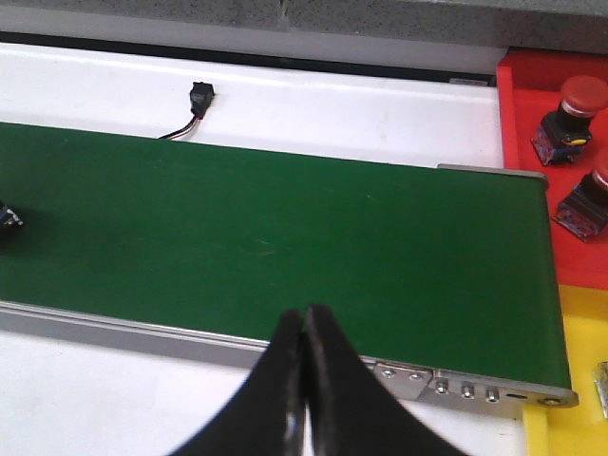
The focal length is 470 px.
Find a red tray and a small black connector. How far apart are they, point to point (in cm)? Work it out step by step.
Red tray: at (533, 76), depth: about 46.3 cm
Small black connector: at (201, 94), depth: about 47.9 cm
Gap across the image: about 33.0 cm
Depth gap = 47.9 - 46.3 = 1.6 cm
Straight-line distance = sqrt(gap across the image^2 + depth gap^2) = sqrt(33.0^2 + 1.6^2) = 33.0 cm
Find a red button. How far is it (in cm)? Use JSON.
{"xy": [583, 92], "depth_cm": 36.9}
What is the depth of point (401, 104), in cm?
47.8
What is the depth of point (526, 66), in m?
0.456
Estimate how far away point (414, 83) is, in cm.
49.3
